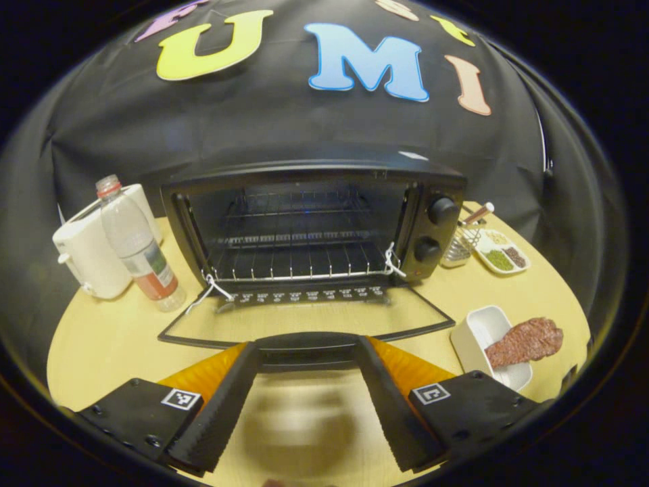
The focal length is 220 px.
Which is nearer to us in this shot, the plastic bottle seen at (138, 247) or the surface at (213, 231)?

plastic bottle seen at (138, 247)

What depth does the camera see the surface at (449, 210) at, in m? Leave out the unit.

0.22

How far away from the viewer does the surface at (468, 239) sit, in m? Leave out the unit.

0.34

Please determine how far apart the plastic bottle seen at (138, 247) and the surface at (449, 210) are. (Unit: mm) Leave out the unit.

382

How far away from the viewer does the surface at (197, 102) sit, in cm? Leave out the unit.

36

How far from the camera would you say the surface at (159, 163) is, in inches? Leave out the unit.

17

